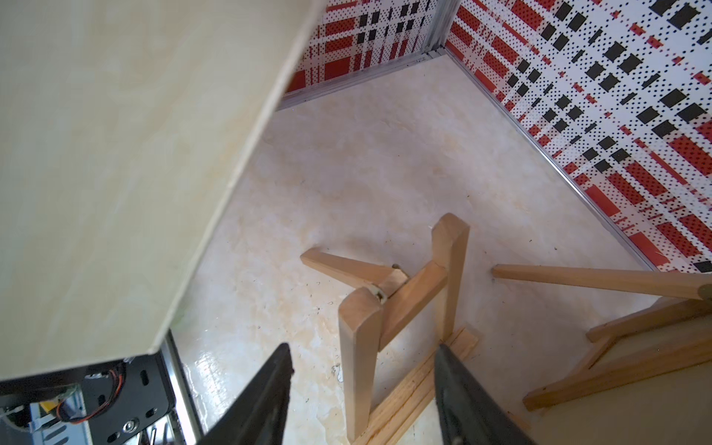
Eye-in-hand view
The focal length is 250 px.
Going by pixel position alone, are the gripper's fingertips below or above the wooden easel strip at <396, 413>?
In the photo, the gripper's fingertips are above the wooden easel strip at <396, 413>.
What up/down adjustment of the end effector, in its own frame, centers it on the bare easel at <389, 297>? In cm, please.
For the arm to point straight at the bare easel at <389, 297>, its up/down shift in the tool frame is 2.2cm down.
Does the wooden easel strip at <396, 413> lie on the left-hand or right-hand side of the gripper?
My answer: right.
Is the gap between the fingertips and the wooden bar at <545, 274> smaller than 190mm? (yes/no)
No
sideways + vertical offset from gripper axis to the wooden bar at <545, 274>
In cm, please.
The alignment correction needed for the wooden bar at <545, 274> in the gripper's frame is 24.5cm to the right and 12.0cm down.
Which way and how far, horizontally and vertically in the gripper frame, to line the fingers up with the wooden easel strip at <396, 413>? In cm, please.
It's 4.1cm to the right and 21.2cm down in the gripper's frame.
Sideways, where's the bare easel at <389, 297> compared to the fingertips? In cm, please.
About 1.8cm to the right, I think.
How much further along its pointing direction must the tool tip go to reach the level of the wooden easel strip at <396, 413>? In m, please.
0.094m.
